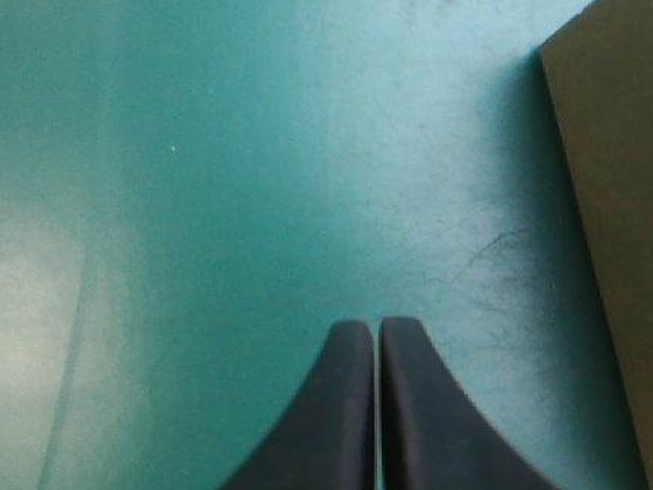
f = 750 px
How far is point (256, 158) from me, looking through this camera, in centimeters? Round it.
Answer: 26 cm.
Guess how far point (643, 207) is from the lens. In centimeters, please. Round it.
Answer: 22 cm.
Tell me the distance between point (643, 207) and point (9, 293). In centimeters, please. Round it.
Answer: 21 cm.
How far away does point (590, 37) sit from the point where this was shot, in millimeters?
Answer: 226 mm.
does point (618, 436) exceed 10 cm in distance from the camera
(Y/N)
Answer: Y.
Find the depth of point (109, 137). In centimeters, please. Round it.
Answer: 26 cm.
